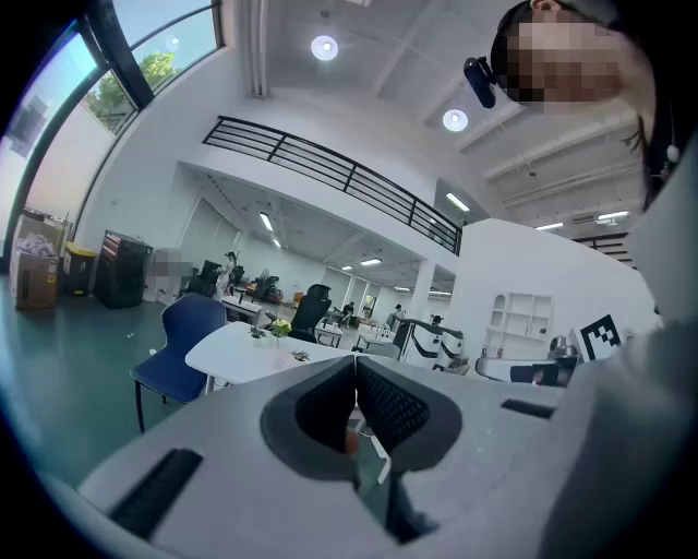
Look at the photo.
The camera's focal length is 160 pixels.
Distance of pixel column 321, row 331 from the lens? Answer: It's roughly 260.5 cm from the lens.
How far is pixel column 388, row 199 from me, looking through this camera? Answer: Looks like 313.5 cm.
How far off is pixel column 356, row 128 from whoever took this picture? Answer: Somewhere near 295.9 cm.
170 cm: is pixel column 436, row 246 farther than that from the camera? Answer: yep
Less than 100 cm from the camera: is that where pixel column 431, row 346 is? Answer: nope
